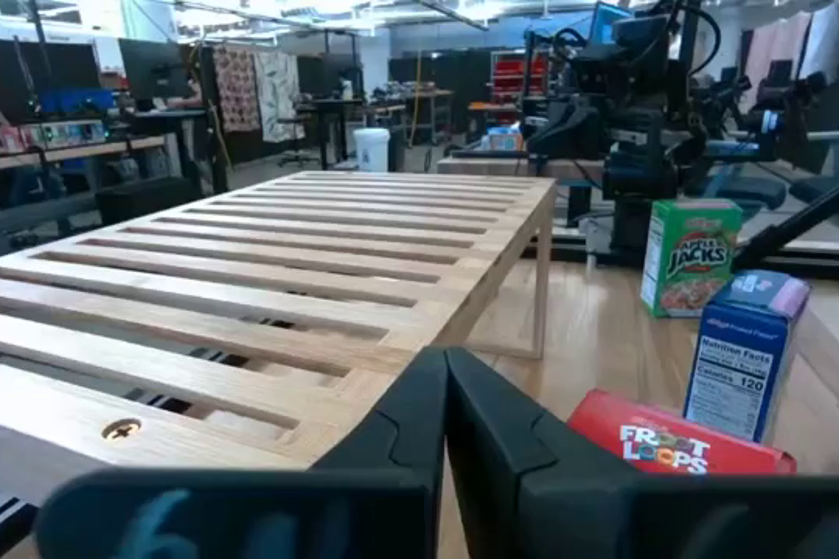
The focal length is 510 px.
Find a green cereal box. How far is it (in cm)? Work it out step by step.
Pixel: (695, 227)
Edges: (682, 316), (698, 201)
Apparent size = √((698 − 682)² + (316 − 201)²) = 116 px
True size ≈ 12.7 cm
Depth = focal length × true size ÷ apparent size = 510 × 12.7 ÷ 116 = 55.8 cm
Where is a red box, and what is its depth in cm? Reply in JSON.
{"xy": [664, 443], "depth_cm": 17.6}
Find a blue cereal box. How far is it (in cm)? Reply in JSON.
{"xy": [752, 311], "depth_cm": 27.9}
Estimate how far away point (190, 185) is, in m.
3.194
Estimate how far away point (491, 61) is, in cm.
428.2
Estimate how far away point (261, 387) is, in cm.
13.3
